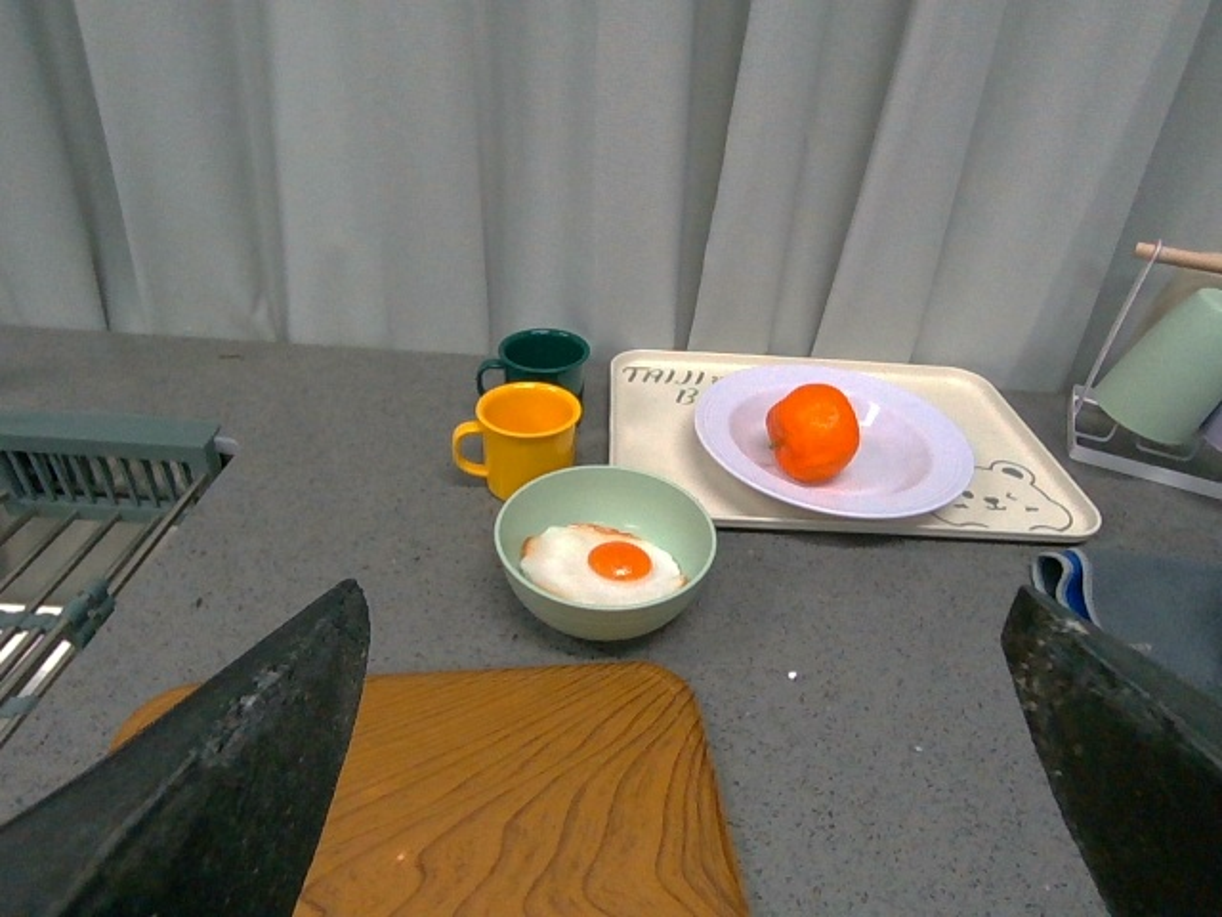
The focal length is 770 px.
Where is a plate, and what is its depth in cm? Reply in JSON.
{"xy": [913, 463], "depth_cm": 63.3}
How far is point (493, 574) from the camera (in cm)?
50.3
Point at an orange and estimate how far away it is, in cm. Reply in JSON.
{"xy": [812, 421], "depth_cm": 57.2}
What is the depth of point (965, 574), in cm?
53.5
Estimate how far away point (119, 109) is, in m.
0.645
